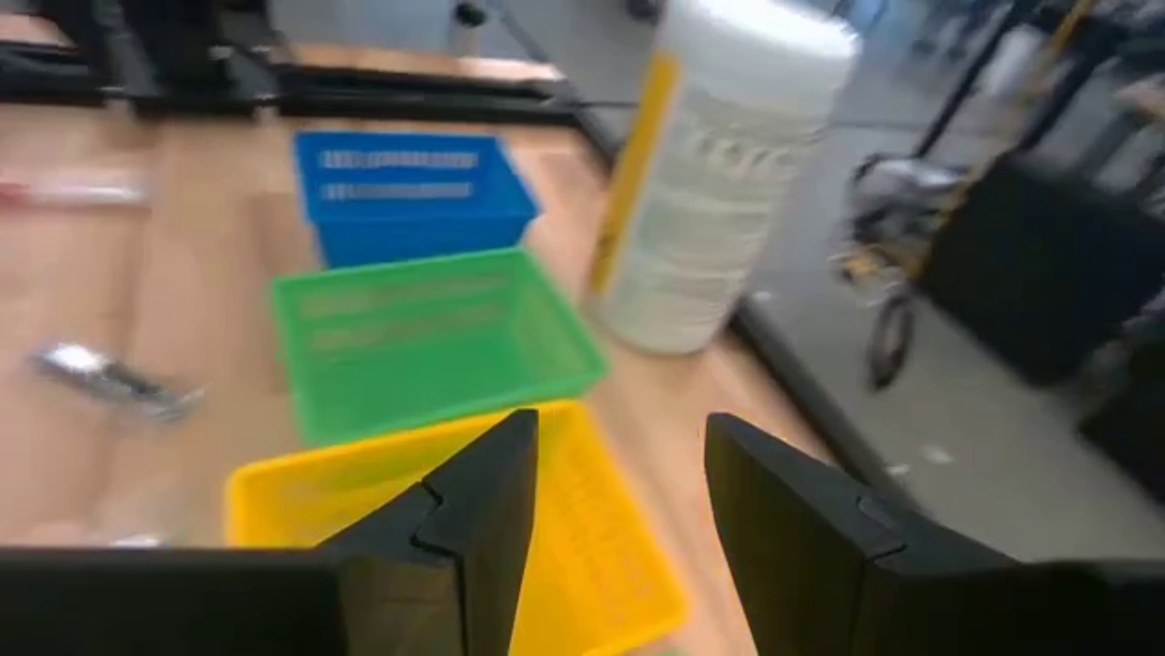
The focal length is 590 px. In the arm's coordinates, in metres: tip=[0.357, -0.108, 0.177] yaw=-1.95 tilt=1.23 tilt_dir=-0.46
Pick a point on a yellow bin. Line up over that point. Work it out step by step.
Yellow bin: pixel (601, 604)
Going straight down, the gripper lands: below the image
Gap right in the image ~ 0.040 m
Gap up in the image ~ 0.048 m
Image right, in the arm's axes = (cos(yaw), sin(yaw)) = (cos(-1.95), sin(-1.95)) = (-0.370, -0.929)
Image up, in the arm's axes = (-sin(yaw), cos(yaw)) = (0.929, -0.370)
Move = gap right * image right + gap up * image up = 0.040 * (-0.370, -0.929) + 0.048 * (0.929, -0.370) = (0.030, -0.055) m
New position = tip + move = (0.357, -0.108) + (0.030, -0.055) = (0.387, -0.163) m
Length of the move = sqrt(0.030**2 + (-0.055)**2) = 0.063 m
Lined up before moving (within 0.02 m)? 0.063 >= 0.02, so no
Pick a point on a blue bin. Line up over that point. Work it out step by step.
Blue bin: pixel (414, 194)
Going straight down, the gripper lands: below the image
Gap right in the image ~ -0.109 m
Gap up in the image ~ 0.359 m
Image right, in the arm's axes = (cos(yaw), sin(yaw)) = (cos(-1.95), sin(-1.95)) = (-0.370, -0.929)
Image up, in the arm's axes = (-sin(yaw), cos(yaw)) = (0.929, -0.370)
Move = gap right * image right + gap up * image up = -0.109 * (-0.370, -0.929) + 0.359 * (0.929, -0.370) = (0.374, -0.032) m
New position = tip + move = (0.357, -0.108) + (0.374, -0.032) = (0.731, -0.140) m
Length of the move = sqrt(0.374**2 + (-0.032)**2) = 0.375 m
Lined up before moving (within 0.02 m)? 0.375 >= 0.02, so no
